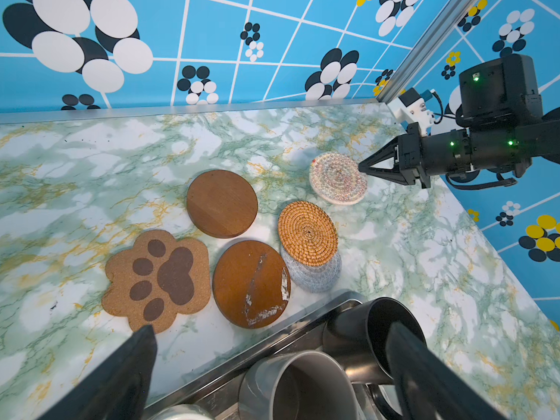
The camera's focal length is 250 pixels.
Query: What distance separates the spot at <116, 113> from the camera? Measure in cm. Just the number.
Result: 40.0
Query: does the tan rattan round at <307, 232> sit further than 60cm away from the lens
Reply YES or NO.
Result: NO
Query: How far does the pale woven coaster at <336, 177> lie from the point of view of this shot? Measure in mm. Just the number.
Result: 440
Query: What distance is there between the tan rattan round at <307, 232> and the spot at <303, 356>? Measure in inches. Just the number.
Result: 8.2
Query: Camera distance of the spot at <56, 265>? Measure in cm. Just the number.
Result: 28.1
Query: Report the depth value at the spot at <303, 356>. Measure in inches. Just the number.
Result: 9.1
